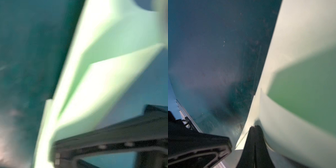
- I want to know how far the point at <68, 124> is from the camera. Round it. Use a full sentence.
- Seen from the camera, the point at <68, 124> lies at a depth of 12 cm.
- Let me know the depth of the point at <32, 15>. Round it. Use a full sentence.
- The camera is separated from the point at <32, 15> by 9 cm.
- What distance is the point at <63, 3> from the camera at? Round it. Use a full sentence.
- The point at <63, 3> lies at roughly 11 cm from the camera.
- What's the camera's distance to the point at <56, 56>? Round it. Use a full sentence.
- From the viewpoint of this photo, the point at <56, 56> is 11 cm away.
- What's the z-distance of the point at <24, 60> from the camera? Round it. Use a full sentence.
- The camera is separated from the point at <24, 60> by 9 cm.
